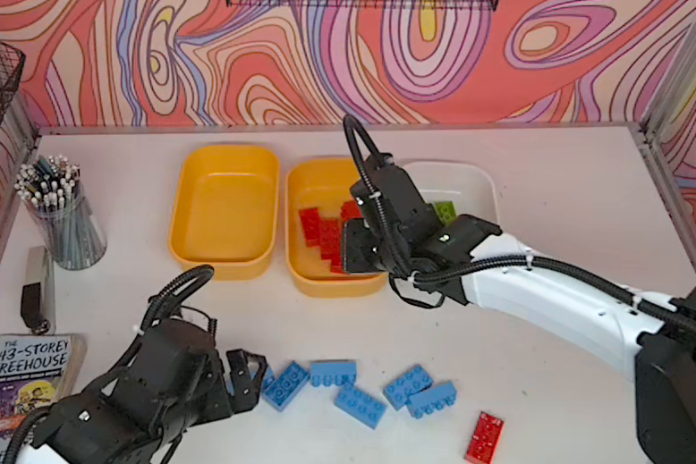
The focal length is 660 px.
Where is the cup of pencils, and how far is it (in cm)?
(50, 189), 91.5 cm
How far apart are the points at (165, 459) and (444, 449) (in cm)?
37.5
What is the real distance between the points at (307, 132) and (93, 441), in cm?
82.8
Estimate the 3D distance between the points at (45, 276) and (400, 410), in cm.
56.8
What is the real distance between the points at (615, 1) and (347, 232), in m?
0.656
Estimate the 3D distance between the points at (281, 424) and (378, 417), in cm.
13.3
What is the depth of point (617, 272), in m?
1.043
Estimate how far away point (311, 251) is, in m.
1.050
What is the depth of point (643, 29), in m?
1.137
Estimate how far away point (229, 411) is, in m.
0.702
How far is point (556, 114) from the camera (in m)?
1.286
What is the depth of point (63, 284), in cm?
103.3
